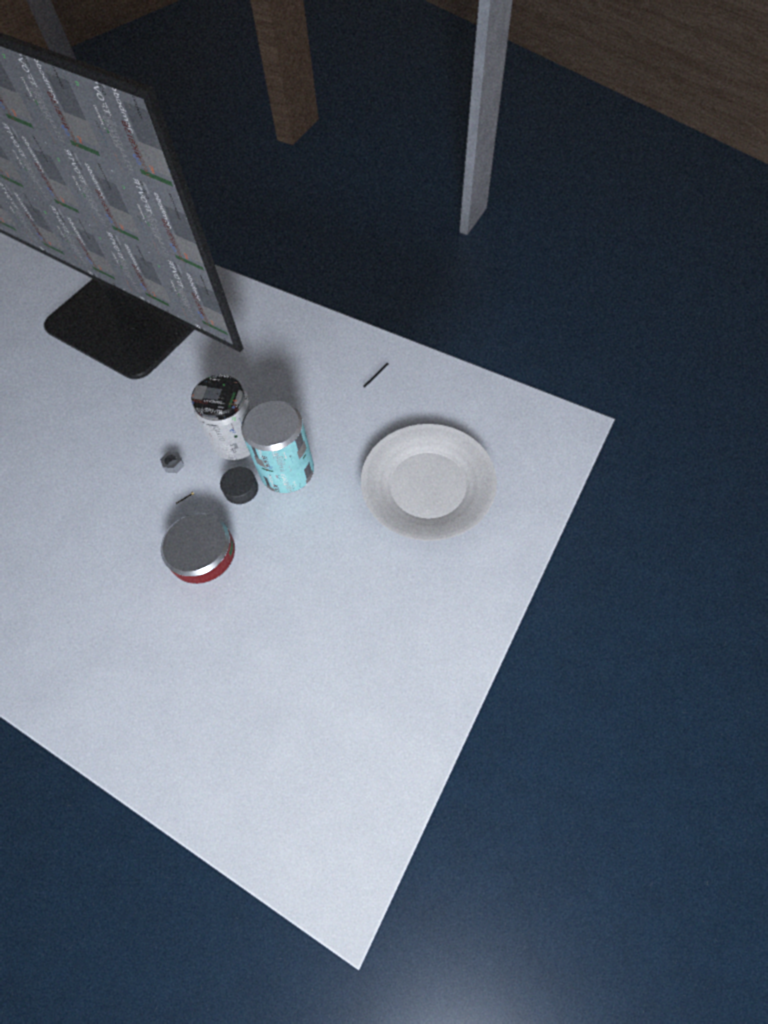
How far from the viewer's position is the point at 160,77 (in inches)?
120.06

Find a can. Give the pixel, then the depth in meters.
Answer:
(278, 446), 0.702 meters

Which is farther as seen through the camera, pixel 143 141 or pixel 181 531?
pixel 181 531

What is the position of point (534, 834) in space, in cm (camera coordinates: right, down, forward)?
(35.7, 76.6, 142.0)

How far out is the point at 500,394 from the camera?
0.86m

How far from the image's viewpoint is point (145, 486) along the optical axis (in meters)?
0.81

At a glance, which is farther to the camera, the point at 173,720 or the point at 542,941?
the point at 542,941

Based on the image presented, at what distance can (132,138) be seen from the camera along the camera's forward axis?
1.913ft

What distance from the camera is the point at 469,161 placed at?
7.051ft

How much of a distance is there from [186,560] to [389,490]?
269mm

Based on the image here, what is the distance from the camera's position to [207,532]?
0.73 m

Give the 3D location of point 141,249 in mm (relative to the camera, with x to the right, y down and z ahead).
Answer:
(-301, -325, 741)

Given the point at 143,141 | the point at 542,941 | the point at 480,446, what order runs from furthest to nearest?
the point at 542,941 > the point at 480,446 > the point at 143,141

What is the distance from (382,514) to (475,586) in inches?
5.78

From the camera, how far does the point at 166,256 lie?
2.365ft

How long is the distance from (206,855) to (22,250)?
102.4 cm

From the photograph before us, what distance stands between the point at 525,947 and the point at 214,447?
1.29 metres

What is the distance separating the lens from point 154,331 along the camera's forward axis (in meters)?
0.93

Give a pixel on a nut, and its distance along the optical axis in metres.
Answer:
(170,458), 0.824 metres
